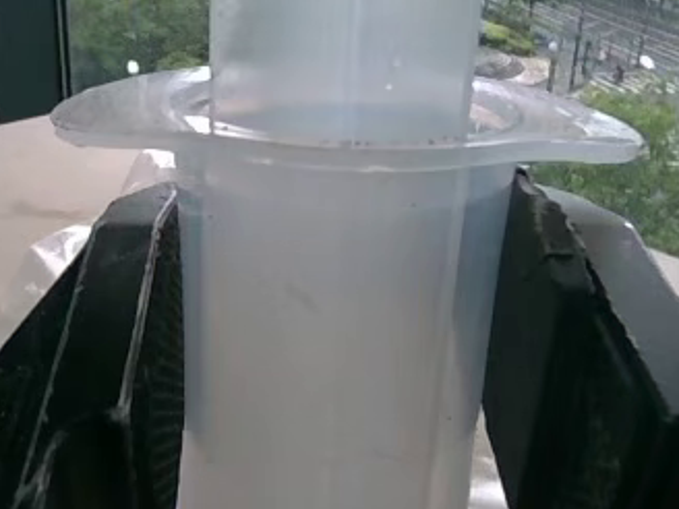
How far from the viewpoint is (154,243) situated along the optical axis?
3.15 inches

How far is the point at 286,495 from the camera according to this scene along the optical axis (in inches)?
3.58

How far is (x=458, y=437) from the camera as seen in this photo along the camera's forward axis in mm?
92

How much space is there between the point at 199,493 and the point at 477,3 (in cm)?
6.2

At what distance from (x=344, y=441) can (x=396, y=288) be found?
18 millimetres

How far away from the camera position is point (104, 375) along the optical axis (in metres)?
0.062

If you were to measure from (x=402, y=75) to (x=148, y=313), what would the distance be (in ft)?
0.106

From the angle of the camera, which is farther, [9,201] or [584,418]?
[9,201]

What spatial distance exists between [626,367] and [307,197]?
0.030 metres

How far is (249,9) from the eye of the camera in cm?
7.8

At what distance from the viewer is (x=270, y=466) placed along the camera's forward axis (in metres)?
0.090

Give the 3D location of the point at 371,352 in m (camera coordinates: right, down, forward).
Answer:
(0.003, 0.009, 0.082)

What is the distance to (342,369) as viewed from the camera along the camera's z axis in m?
0.083

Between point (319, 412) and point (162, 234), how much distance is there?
2.4 centimetres

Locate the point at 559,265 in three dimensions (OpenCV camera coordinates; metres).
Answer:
(0.019, 0.001, 0.074)

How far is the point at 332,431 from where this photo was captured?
8.6cm

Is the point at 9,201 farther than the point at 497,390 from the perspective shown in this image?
Yes

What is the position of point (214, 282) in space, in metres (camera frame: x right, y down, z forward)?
(-0.013, 0.003, 0.085)

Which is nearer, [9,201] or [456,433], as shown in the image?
[456,433]

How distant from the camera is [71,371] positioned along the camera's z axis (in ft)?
0.205
